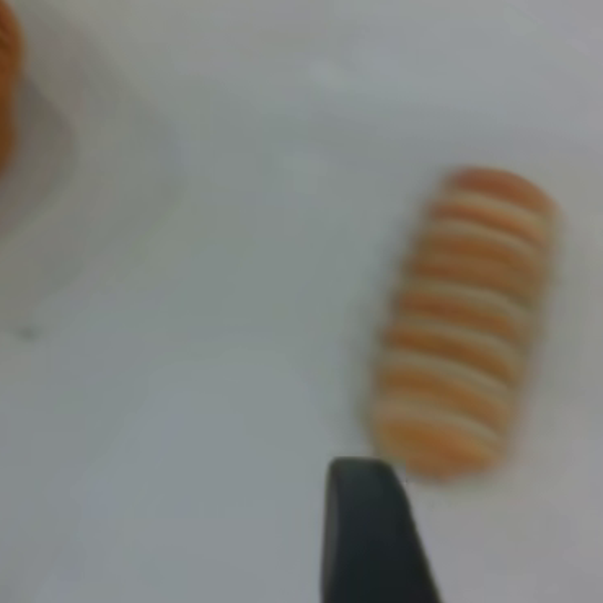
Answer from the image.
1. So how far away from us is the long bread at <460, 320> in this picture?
40.6 centimeters.
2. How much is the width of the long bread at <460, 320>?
6.2 centimeters.
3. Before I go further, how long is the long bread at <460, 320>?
13.9 centimeters.
